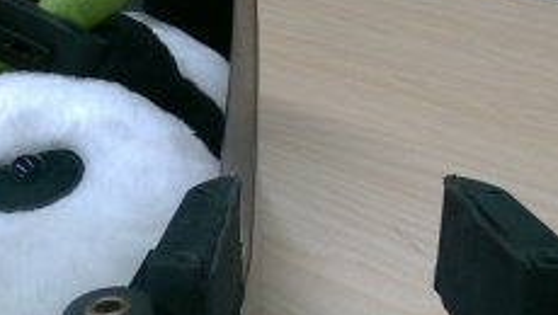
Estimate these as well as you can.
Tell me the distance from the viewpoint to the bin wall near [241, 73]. 0.186m.
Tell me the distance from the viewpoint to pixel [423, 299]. 0.258m.
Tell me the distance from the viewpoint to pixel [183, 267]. 0.072m.
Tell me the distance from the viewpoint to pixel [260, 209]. 0.316m.
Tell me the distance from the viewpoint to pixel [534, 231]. 0.071m.
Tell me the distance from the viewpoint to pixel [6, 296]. 0.143m.
